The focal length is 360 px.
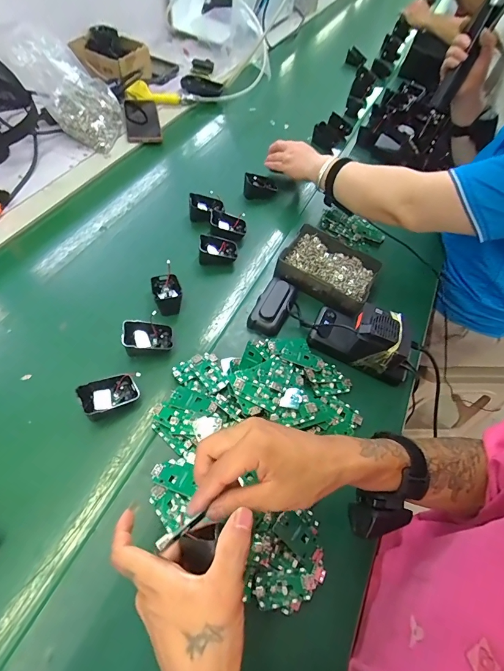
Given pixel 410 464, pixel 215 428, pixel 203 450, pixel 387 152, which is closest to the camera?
pixel 203 450

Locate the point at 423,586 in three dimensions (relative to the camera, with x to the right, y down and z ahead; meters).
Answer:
(0.153, 0.224, 0.317)

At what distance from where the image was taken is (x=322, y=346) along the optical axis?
1.788 feet

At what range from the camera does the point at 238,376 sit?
0.48 metres

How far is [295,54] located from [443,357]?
1.30m

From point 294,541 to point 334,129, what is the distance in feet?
3.05

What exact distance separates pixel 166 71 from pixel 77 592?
3.720 feet

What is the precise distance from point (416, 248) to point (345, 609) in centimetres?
62.0

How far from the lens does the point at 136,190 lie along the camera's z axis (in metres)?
0.72

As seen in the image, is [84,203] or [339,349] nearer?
[339,349]

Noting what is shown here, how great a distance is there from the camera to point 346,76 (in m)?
1.26

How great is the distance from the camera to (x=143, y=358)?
20.31 inches

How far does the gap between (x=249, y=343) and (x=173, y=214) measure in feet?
1.00

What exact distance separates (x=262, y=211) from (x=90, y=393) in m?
0.56

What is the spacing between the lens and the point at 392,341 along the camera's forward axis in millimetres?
489

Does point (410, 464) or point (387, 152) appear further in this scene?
point (387, 152)

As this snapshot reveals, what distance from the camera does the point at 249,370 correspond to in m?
0.49

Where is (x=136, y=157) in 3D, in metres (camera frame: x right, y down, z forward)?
(-0.267, -0.409, 0.818)

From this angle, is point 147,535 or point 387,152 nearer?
point 147,535

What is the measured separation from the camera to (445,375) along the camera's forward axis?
89.5cm

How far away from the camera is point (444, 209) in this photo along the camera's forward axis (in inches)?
22.62

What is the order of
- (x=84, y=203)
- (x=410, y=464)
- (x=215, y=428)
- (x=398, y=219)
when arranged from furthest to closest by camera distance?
1. (x=84, y=203)
2. (x=398, y=219)
3. (x=215, y=428)
4. (x=410, y=464)

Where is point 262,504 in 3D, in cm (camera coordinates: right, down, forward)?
(0.9, 13.6, 28.5)
